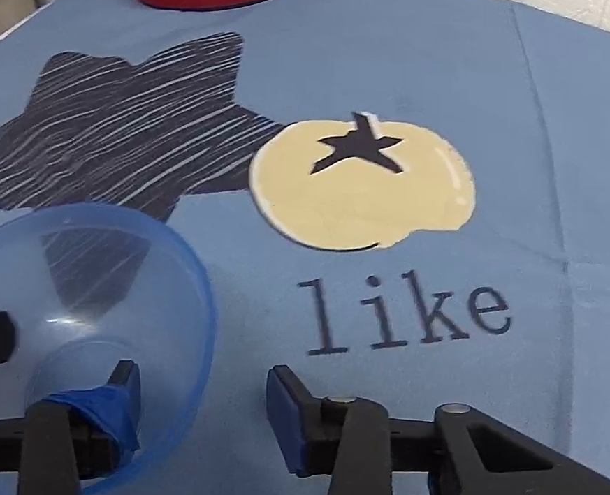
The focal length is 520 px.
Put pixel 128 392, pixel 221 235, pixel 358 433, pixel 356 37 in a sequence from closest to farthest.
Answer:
pixel 358 433
pixel 128 392
pixel 221 235
pixel 356 37

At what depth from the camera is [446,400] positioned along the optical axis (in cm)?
17.2

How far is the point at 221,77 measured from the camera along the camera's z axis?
11.79 inches

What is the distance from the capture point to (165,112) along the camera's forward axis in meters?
0.28

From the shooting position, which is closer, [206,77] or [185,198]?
[185,198]

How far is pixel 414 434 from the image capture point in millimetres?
87

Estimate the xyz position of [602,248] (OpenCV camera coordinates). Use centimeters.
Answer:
(14.5, 0.0, 22.2)

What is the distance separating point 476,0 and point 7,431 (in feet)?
1.52

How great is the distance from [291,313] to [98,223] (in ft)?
0.26

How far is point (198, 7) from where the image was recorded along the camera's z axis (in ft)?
1.21

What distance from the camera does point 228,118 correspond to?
0.890 feet

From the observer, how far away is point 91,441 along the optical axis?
8.9 centimetres

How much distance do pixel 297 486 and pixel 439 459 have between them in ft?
0.27

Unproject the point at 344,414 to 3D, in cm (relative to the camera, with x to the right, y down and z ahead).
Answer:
(0.8, 3.3, 10.0)

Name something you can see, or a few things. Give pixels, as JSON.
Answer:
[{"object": "clear blue bowl", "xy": [76, 296]}]

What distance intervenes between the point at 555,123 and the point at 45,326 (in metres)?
0.29

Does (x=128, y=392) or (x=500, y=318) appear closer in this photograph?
(x=128, y=392)

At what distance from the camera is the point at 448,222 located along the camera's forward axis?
0.23 m
